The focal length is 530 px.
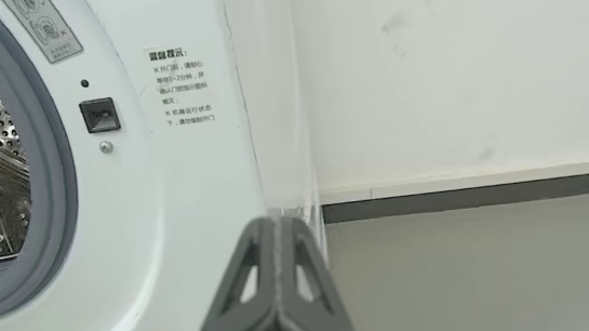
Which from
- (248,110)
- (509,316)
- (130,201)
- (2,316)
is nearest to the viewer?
(248,110)

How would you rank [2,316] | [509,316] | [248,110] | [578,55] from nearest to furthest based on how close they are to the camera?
[248,110]
[2,316]
[509,316]
[578,55]

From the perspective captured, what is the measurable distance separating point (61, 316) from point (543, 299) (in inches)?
26.37

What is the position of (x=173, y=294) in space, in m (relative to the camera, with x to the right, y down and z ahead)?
(-0.091, 0.097, 0.388)

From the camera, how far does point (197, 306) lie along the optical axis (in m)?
0.39

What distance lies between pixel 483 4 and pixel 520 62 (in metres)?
0.12

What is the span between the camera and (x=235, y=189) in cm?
34.6

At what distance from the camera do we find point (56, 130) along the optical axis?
0.35m

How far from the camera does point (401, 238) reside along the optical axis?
98.2 centimetres

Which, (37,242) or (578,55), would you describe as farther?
(578,55)

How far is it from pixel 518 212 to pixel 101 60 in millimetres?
853

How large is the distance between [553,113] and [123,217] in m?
0.80

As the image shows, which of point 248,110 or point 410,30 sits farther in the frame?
point 410,30

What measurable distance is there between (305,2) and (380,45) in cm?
14.4

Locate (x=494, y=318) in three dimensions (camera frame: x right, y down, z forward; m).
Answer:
(0.288, 0.222, 0.768)

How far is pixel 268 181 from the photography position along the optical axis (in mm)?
368

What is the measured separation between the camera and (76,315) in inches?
16.99

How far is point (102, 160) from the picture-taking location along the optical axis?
363 mm

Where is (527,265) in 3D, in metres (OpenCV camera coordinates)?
(0.372, 0.161, 0.858)

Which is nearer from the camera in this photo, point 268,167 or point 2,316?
point 268,167

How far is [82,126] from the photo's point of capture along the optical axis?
353mm

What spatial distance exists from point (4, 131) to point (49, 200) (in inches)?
19.71

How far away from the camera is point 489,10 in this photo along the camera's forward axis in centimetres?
87.5
